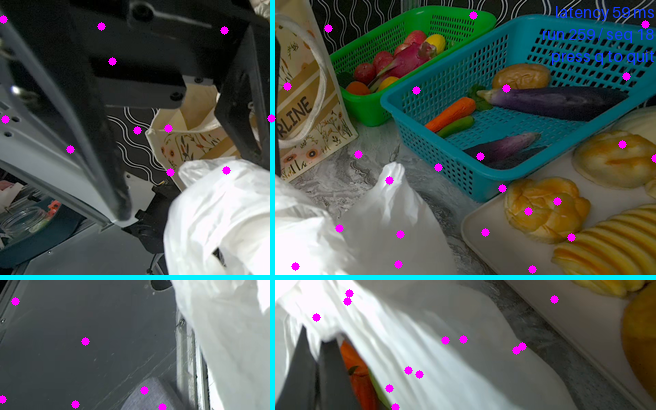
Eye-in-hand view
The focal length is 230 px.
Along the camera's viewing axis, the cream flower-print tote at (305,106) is 45.0 centimetres out.
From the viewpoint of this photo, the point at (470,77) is 47.2 centimetres away.
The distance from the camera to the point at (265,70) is 12.9 centimetres.
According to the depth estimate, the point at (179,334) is 38.4 centimetres from the camera.
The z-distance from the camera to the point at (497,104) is 45.7 centimetres.
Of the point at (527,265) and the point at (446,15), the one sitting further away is the point at (446,15).
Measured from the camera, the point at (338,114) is 51.0 centimetres away.
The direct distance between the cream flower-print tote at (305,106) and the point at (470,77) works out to 34.8 centimetres.
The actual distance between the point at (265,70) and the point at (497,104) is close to 52.2 centimetres.
